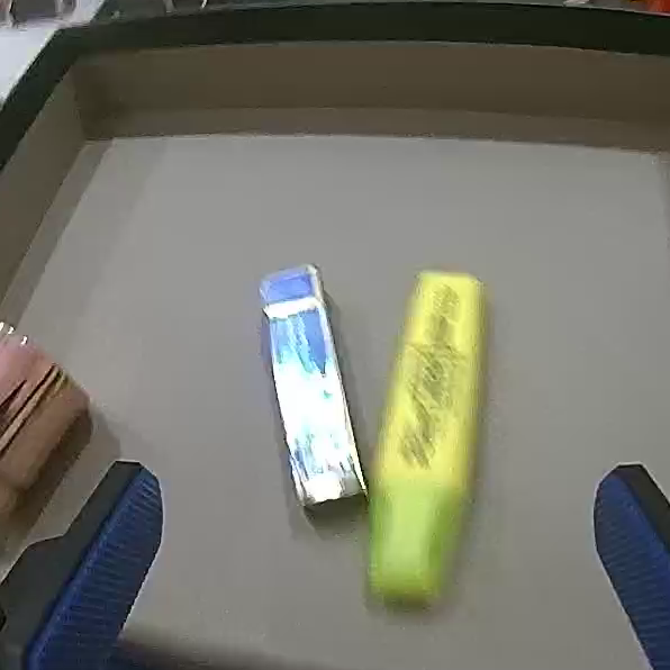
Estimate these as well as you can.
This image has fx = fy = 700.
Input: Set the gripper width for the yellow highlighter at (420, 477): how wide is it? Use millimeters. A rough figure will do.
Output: 28 mm.
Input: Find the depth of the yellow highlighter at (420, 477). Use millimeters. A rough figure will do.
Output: 188 mm.
